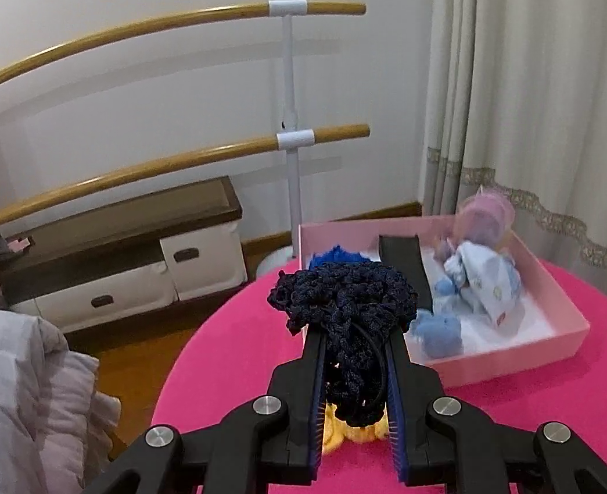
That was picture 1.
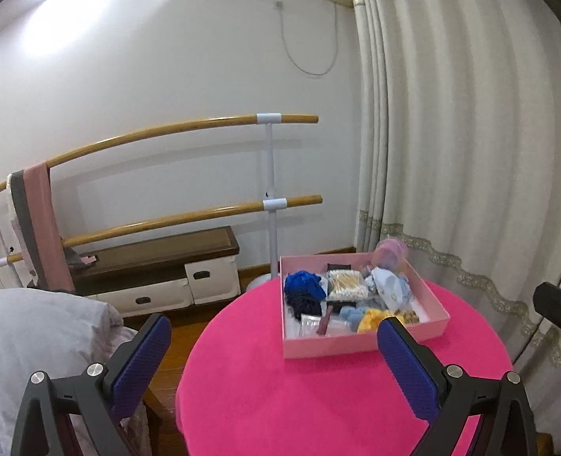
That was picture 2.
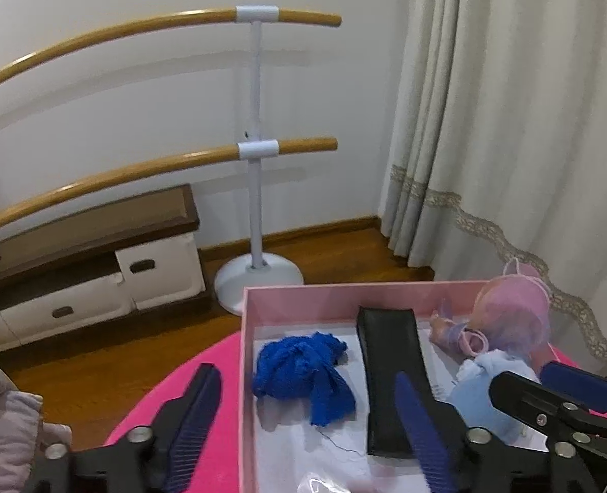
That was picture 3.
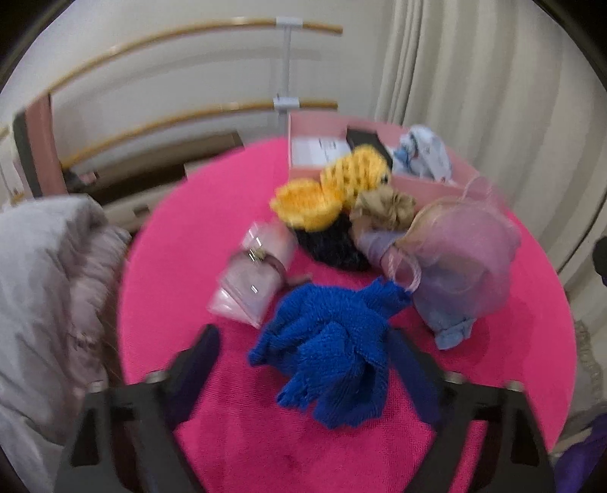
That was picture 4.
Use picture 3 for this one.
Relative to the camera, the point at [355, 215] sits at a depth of 1738 mm.
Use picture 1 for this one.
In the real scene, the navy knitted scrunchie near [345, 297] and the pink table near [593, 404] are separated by 365 mm, point to point.
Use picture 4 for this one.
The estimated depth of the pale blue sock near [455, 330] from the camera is 166 mm.
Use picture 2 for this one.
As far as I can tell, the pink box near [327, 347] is 351 mm from the camera.
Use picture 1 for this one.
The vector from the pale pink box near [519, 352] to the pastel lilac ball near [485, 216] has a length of 175 mm.
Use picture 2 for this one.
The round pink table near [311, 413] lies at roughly 268 mm from the camera.
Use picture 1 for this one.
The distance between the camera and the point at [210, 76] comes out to 1317 mm.
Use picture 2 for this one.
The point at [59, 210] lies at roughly 1175 mm from the camera.
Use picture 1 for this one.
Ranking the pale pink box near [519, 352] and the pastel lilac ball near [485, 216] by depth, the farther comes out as the pastel lilac ball.
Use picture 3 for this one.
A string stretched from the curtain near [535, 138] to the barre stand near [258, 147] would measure 900 mm.
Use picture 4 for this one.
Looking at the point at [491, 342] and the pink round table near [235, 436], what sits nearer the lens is the pink round table near [235, 436].
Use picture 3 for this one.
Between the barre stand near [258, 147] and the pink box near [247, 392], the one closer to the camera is the pink box.
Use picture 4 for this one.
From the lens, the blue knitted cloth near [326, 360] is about 109 mm away.
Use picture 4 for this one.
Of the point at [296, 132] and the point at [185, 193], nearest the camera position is the point at [185, 193].
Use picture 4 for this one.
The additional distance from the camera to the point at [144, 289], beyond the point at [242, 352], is 27 mm.
